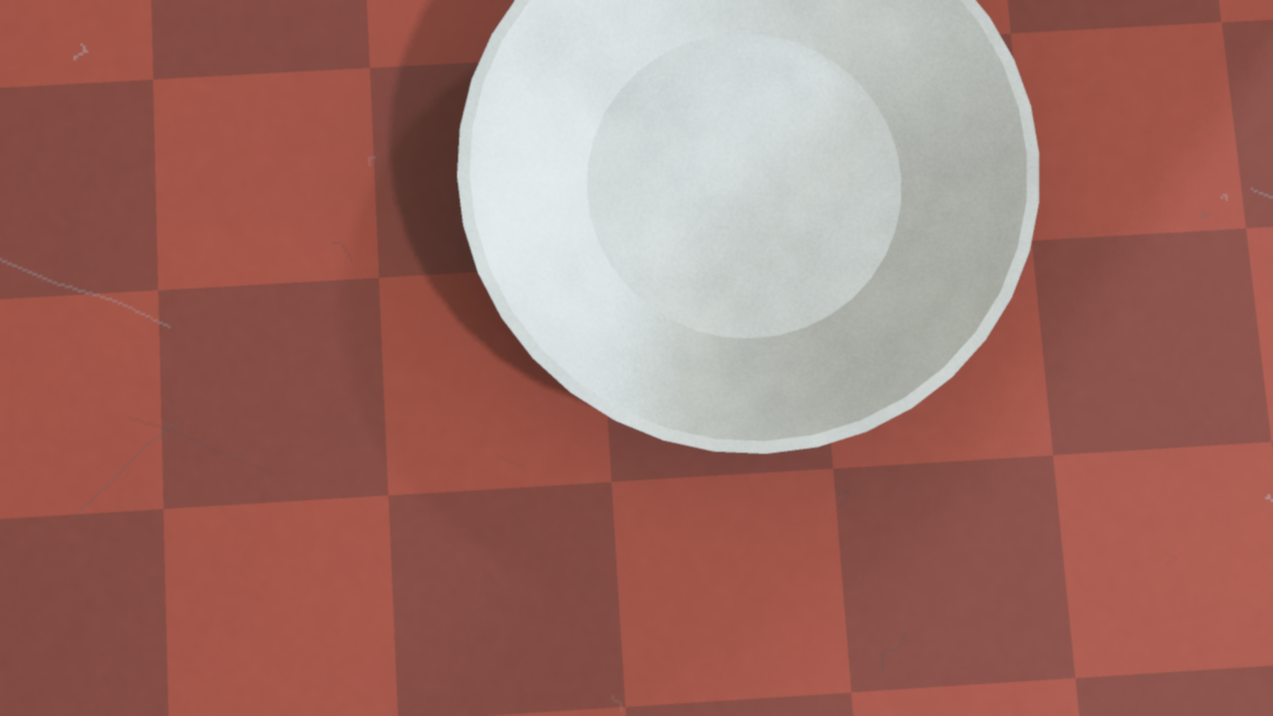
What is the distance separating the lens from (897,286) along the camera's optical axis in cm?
55.1

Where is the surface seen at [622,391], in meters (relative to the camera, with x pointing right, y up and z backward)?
(-0.003, -0.008, -0.533)

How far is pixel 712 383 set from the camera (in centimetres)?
54.1

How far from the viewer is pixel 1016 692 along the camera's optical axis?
0.541m

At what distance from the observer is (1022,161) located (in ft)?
1.786

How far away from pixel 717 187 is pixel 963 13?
7.5cm

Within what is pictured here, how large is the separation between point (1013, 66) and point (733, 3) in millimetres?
73

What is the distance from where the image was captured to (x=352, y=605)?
0.541m

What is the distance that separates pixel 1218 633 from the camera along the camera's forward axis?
54.5 centimetres

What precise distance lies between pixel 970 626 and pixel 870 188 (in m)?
0.113

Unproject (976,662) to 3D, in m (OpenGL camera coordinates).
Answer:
(0.084, -0.075, -0.542)

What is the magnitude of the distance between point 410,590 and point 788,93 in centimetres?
15.8

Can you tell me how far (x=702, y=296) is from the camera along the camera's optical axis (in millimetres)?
553

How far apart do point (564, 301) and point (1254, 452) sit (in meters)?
0.178

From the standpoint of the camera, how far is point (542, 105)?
0.553 meters

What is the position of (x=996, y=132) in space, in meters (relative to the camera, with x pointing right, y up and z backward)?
(0.090, 0.056, -0.549)

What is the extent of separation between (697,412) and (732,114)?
0.266ft

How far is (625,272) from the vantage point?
0.554m
